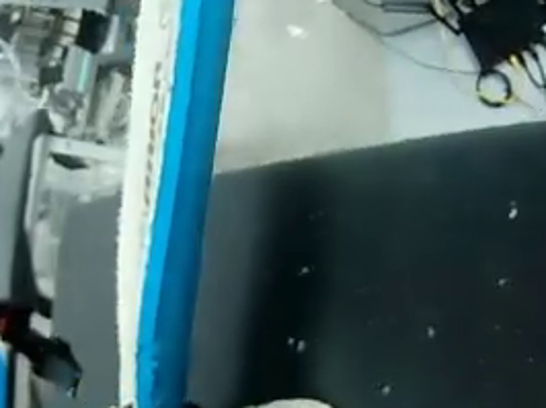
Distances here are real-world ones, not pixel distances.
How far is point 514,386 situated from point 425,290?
0.063 meters

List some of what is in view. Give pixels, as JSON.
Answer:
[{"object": "insole", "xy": [169, 140]}]

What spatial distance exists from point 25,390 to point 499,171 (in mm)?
1442

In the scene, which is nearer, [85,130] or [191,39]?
[191,39]

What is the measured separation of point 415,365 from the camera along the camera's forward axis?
188 millimetres

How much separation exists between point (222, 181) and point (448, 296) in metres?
0.202

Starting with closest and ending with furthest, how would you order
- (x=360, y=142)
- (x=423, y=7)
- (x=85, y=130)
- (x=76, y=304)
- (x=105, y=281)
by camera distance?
(x=105, y=281) < (x=76, y=304) < (x=423, y=7) < (x=360, y=142) < (x=85, y=130)

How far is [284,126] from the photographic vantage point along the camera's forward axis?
1.405 metres

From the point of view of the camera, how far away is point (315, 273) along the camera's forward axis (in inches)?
9.79

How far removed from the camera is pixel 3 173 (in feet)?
5.379

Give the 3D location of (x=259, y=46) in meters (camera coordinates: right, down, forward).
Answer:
(-0.026, -0.594, 1.572)

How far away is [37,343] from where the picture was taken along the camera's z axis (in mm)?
260

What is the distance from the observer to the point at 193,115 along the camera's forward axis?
7.0cm

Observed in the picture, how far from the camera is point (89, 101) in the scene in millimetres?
2966

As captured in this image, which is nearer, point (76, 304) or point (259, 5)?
point (76, 304)

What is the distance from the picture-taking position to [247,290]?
0.950ft

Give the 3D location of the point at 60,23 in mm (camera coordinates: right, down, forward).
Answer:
(-1680, -1590, 3134)

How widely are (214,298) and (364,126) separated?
92.9cm
